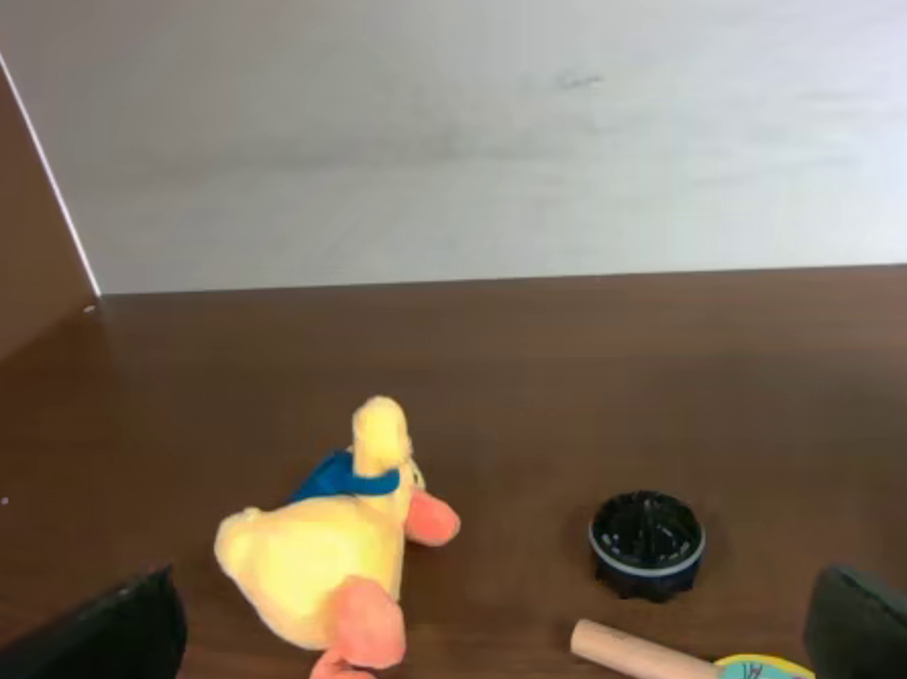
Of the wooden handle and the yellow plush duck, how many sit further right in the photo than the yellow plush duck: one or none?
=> one
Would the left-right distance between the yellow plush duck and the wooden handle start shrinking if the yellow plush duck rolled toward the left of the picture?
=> no
